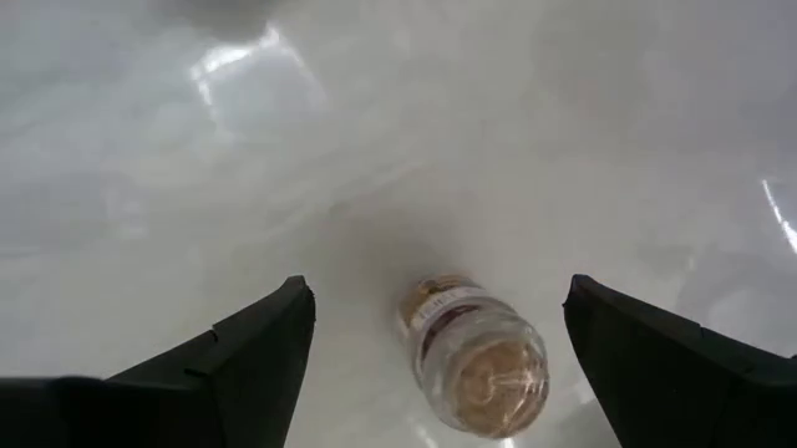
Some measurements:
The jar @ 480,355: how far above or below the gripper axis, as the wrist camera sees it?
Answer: 0.6 inches down
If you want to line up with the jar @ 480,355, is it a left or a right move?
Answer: right
